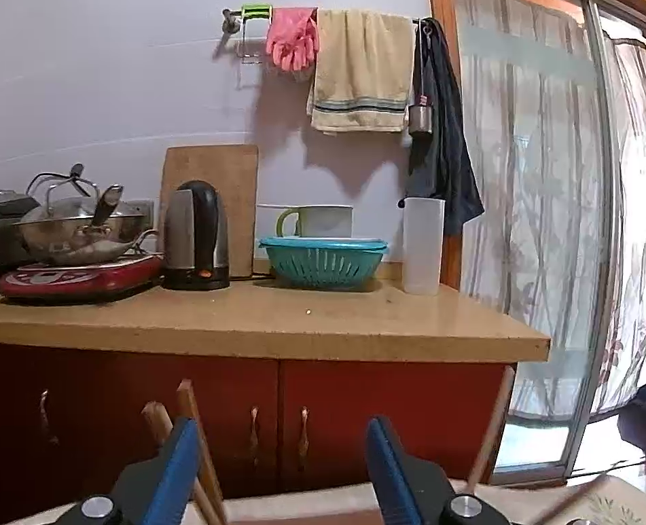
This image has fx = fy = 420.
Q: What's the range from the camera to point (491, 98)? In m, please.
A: 1.320
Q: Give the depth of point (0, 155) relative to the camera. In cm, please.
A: 104.0
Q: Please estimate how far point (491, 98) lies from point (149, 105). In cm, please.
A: 111.1
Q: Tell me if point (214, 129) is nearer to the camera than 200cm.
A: yes
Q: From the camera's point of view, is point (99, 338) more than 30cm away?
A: yes
